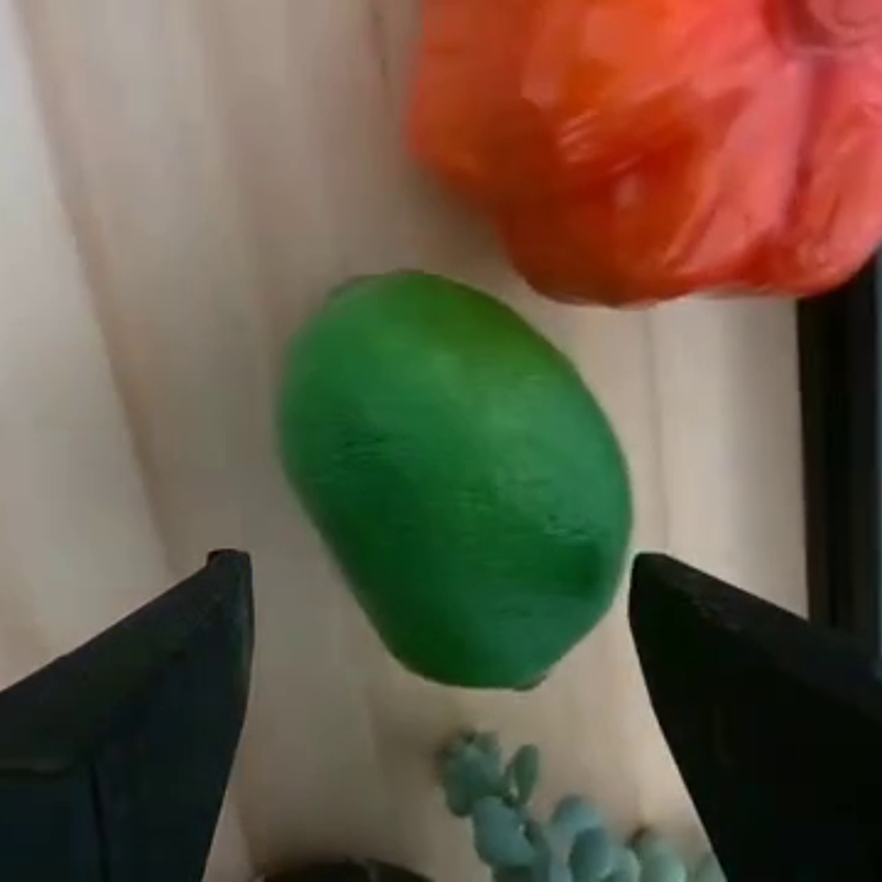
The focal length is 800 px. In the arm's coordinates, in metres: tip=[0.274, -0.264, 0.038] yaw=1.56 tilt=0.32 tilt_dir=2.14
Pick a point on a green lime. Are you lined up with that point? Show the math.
Green lime: pixel (454, 478)
Where the gripper would land: (456, 581)
Offset right in the picture: about -0.002 m
Offset up in the picture: about 0.015 m
Picture right, in the arm's axes = (cos(yaw), sin(yaw)) = (cos(1.56), sin(1.56)) = (0.011, 1.000)
Picture up, in the arm's axes = (-sin(yaw), cos(yaw)) = (-1.000, 0.011)
Move = offset right * picture right + offset up * picture up = -0.002 * (0.011, 1.000) + 0.015 * (-1.000, 0.011) = (-0.015, -0.002) m
Goal = tip + move = (0.274, -0.264) + (-0.015, -0.002) = (0.259, -0.266) m
Distance to move = sqrt((-0.015)^2 + (-0.002)^2) = 0.015 m
Lined up (within 0.02 m)? 0.015 < 0.02, so yes
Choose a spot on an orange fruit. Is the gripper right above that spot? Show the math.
Orange fruit: pixel (706, 123)
Where the gripper would land: (456, 581)
Offset right in the picture: about 0.021 m
Offset up in the picture: about 0.057 m
Picture right, in the arm's axes = (cos(yaw), sin(yaw)) = (cos(1.56), sin(1.56)) = (0.011, 1.000)
Picture up, in the arm's axes = (-sin(yaw), cos(yaw)) = (-1.000, 0.011)
Move = offset right * picture right + offset up * picture up = 0.021 * (0.011, 1.000) + 0.057 * (-1.000, 0.011) = (-0.057, 0.022) m
Goal = tip + move = (0.274, -0.264) + (-0.057, 0.022) = (0.217, -0.242) m
Distance to move = sqrt((-0.057)^2 + 0.022^2) = 0.061 m
Lined up (within 0.02 m)? 0.061 >= 0.02, so no
